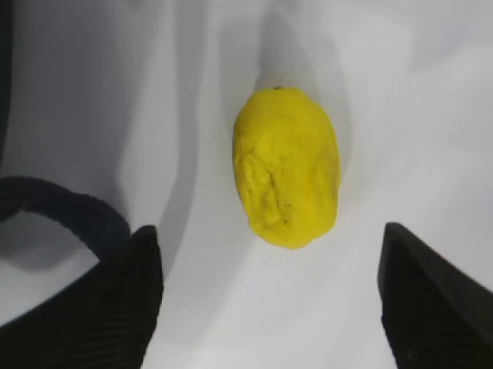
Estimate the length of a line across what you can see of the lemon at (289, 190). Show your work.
Real span ≈ 7.2 cm
Edges: (278, 88), (296, 249)
Span in the image = √((296 − 278)² + (249 − 88)²) = 162 px
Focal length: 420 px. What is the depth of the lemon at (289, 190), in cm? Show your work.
Distance from the camera = focal length × real span ÷ span in the image = 420 × 7.2 ÷ 162 = 18.7 cm
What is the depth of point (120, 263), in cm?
9.4
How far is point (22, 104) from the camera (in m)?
0.22
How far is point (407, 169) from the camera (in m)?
0.21
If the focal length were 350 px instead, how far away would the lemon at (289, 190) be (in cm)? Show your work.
Distance from the camera = focal length × real span ÷ span in the image = 350 × 7.2 ÷ 162 = 15.6 cm
